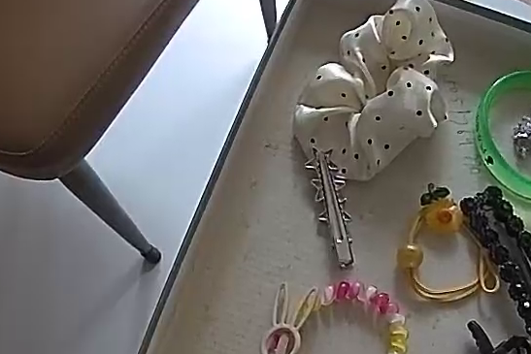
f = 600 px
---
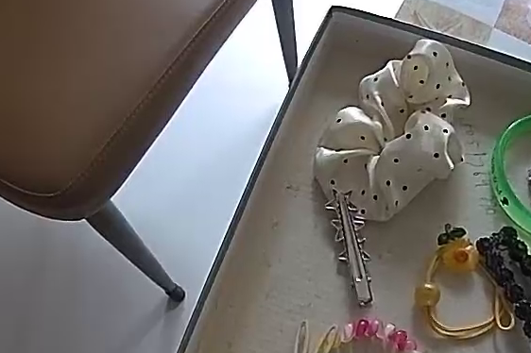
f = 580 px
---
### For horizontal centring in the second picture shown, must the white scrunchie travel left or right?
left

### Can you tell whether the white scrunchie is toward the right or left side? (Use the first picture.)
right

